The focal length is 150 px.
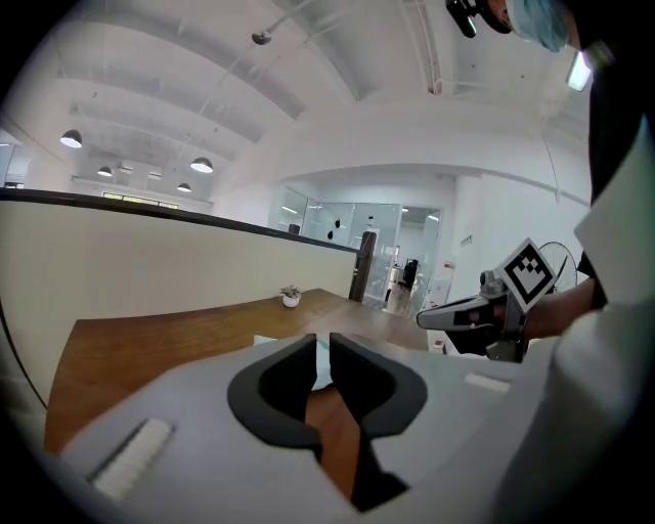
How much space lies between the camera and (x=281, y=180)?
303.2 cm

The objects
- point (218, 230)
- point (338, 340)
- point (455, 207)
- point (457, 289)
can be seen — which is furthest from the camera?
point (455, 207)

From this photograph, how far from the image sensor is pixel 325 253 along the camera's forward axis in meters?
0.918

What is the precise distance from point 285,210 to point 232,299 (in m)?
3.735

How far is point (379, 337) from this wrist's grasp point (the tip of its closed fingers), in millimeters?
427

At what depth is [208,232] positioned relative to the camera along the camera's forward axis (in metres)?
0.377

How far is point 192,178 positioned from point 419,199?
20.724 feet

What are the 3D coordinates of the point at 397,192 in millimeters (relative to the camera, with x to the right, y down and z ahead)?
(1779, -1588, 3324)

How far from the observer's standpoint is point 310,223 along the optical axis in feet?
15.152

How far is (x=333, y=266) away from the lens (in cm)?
101.7

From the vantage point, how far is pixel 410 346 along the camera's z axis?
15.90 inches

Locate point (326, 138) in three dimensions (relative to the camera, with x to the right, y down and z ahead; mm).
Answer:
(64, -2110, 2298)

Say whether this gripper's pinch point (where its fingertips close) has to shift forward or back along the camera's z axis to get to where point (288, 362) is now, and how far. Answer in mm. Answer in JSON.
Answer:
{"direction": "back", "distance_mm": 39}

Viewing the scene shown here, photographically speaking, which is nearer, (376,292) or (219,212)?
(376,292)

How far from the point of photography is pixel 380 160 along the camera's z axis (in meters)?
1.808

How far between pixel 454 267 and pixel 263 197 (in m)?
4.060

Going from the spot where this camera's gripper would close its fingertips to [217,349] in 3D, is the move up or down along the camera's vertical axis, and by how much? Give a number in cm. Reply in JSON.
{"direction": "down", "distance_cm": 14.1}

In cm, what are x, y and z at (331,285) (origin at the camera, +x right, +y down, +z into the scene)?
(5.2, 17.8, 103.6)

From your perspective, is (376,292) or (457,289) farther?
(376,292)

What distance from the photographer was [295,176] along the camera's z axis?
275.7 centimetres

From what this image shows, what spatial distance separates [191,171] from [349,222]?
16.468 feet

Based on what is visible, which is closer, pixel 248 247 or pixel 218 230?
pixel 218 230

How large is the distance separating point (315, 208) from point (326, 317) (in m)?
4.496

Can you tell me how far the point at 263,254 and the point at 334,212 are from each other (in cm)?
405.6

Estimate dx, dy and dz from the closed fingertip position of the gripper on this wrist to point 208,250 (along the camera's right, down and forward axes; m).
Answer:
(-0.341, -0.079, 0.276)

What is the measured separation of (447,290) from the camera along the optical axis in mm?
2083

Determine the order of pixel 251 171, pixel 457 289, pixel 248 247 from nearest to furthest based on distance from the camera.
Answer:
pixel 248 247 < pixel 457 289 < pixel 251 171
